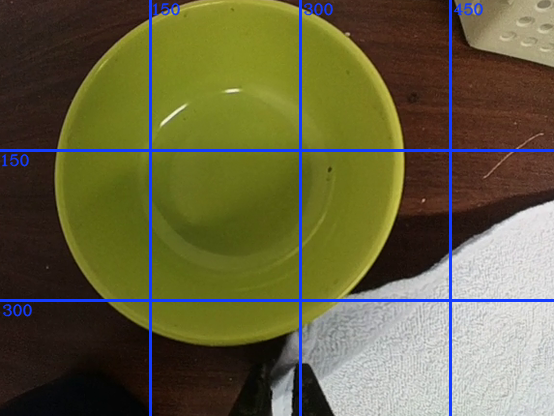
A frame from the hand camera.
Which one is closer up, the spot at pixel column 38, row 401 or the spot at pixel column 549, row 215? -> The spot at pixel column 38, row 401.
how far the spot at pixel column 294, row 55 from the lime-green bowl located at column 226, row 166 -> 0.05 m.
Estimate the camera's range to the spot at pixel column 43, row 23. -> 0.16 m.
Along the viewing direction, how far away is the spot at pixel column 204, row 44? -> 0.11 m.
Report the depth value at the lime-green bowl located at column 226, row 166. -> 0.14 m.
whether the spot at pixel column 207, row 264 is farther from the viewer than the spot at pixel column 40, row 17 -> No.
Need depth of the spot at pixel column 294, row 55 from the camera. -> 0.11 m.
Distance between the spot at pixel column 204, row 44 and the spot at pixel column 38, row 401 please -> 0.17 m.
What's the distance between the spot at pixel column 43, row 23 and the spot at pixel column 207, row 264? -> 0.20 m.
